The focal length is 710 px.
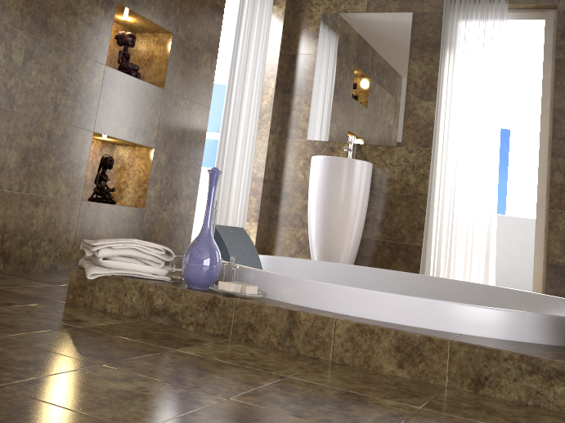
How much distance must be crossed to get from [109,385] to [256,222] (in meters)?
4.09

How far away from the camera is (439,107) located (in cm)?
530

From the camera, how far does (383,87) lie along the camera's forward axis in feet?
18.0

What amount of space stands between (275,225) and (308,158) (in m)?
0.60

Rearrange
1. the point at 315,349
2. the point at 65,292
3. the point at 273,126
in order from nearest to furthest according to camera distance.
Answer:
the point at 315,349
the point at 65,292
the point at 273,126

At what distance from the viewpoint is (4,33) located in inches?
117

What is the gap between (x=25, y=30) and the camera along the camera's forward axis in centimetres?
308

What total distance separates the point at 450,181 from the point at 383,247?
69 centimetres

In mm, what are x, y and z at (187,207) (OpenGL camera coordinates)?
(-611, 26, -4612)

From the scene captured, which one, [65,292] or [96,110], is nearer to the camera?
[65,292]

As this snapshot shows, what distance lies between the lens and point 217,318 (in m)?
2.36

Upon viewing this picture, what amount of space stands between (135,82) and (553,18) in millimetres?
3179

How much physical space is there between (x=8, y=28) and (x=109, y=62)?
1148mm

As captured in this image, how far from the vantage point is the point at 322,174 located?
5.20m

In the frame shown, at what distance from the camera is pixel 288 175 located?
578cm

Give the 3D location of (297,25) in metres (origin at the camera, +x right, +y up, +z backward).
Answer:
(0.13, 1.56, -5.83)

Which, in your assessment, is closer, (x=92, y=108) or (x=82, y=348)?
(x=82, y=348)

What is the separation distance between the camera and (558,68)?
503 centimetres

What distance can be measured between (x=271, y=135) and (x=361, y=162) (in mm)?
861

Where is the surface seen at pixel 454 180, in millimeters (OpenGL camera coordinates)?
(1249, 231, -5263)

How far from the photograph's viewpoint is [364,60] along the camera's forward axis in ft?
18.3

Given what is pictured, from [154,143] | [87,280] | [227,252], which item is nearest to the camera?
[87,280]

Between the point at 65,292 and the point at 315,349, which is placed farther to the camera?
the point at 65,292
